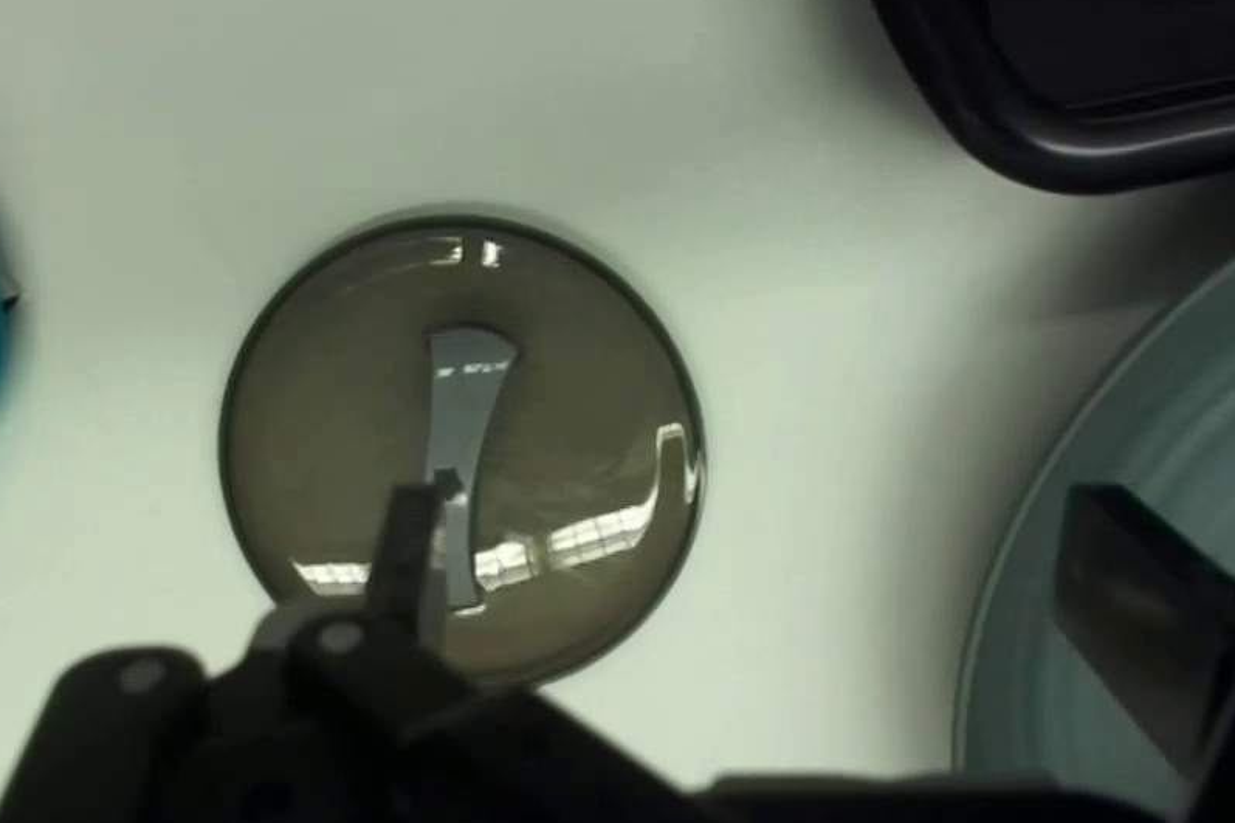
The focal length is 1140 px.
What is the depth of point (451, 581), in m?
0.26
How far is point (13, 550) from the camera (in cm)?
28.0
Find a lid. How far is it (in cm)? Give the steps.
Position in the image: (454, 360)
Edge pixels: (244, 348), (692, 530)
Size in pixels = sqrt((692 - 244)^2 + (530 - 348)^2) = 484 px
Actual size: about 11.2 cm
Distance from the camera = focal length * actual size / size in pixels = 1140 * 11.2 / 484 = 26.4 cm
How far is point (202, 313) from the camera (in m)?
0.27
